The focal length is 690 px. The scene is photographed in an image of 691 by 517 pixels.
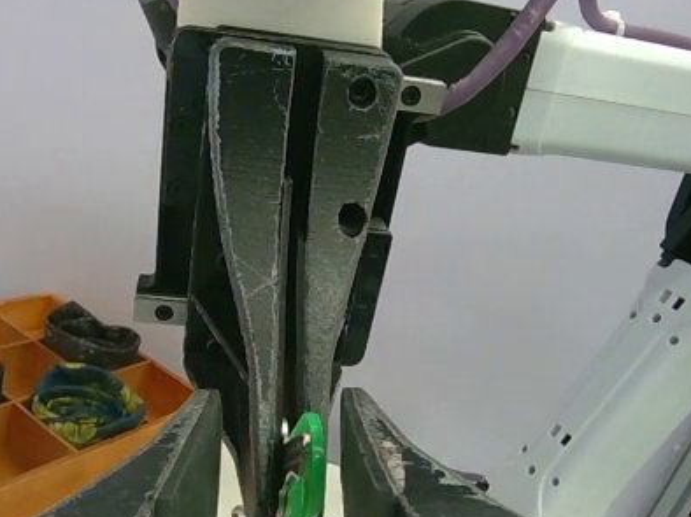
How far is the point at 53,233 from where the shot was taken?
0.753 m

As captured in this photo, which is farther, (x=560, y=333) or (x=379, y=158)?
(x=560, y=333)

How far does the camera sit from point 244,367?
0.572 feet

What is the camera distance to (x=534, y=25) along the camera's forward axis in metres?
0.279

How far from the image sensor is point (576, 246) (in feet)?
2.351

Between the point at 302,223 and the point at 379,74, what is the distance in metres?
0.043

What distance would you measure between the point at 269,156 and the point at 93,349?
520 millimetres

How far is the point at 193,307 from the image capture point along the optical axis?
200 millimetres

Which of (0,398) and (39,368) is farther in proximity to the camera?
(39,368)

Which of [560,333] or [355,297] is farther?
[560,333]

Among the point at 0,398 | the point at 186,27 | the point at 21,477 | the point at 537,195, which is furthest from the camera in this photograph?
the point at 537,195

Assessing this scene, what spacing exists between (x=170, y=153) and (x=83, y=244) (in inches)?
24.17

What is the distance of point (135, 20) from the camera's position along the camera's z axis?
691mm

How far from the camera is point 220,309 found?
19.3cm

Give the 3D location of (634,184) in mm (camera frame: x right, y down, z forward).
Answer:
(281, -71, 699)

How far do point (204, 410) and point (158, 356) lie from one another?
67.8cm

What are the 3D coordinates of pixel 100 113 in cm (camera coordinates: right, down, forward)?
(-25.9, -15.4, 71.7)

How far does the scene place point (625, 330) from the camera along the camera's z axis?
43.2 centimetres

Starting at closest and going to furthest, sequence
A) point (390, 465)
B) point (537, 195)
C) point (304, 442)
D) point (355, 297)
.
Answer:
point (390, 465), point (304, 442), point (355, 297), point (537, 195)

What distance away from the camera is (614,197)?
27.66 inches

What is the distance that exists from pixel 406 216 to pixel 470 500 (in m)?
0.642

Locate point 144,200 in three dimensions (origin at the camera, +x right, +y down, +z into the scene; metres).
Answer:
(-0.218, -0.063, 0.735)

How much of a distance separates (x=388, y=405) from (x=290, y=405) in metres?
0.627
